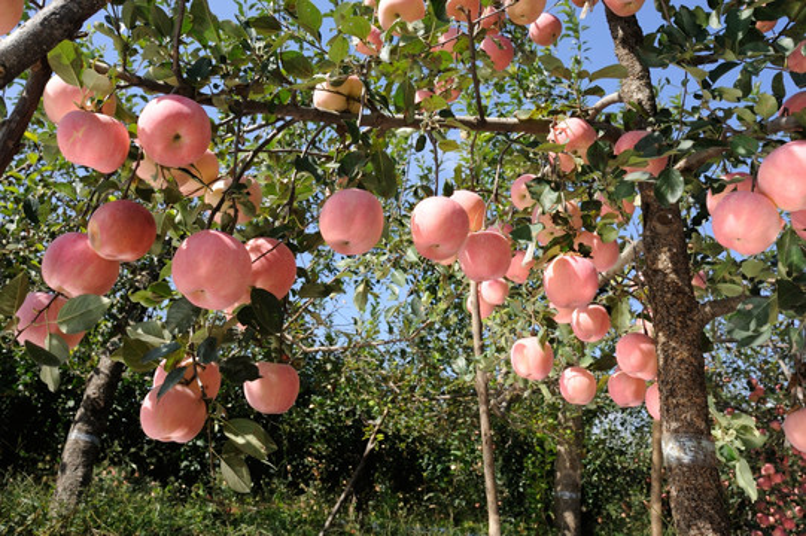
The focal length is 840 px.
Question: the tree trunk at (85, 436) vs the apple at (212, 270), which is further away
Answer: I'd go with the tree trunk.

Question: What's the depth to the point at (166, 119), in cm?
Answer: It's roughly 94.0 cm from the lens.

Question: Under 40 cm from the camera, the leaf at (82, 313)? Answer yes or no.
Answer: No.

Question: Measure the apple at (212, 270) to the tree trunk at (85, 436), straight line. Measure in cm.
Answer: Approximately 304.8 cm.

